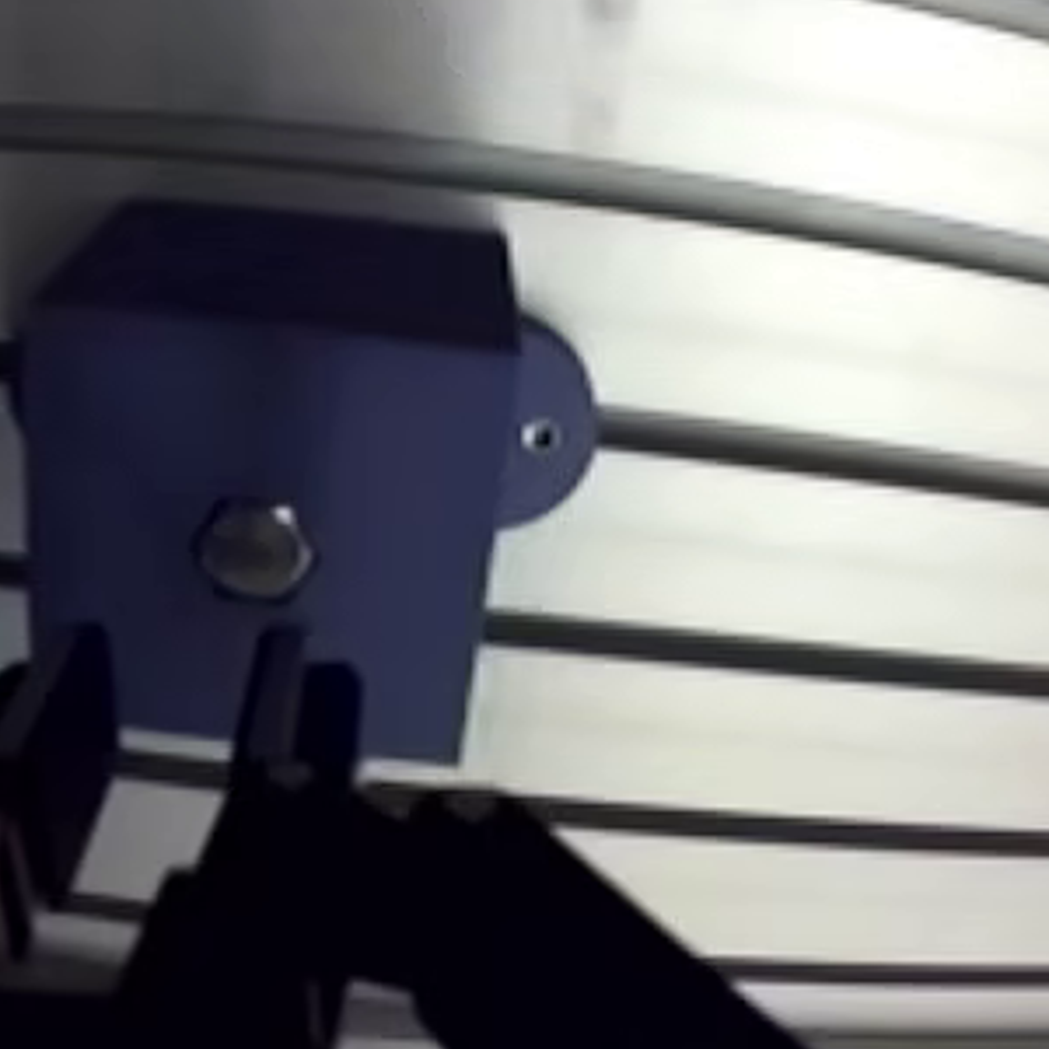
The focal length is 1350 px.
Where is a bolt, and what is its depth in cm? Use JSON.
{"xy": [253, 550], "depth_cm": 20.6}
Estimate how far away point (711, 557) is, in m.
0.285
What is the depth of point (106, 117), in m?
0.250
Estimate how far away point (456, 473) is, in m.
0.201
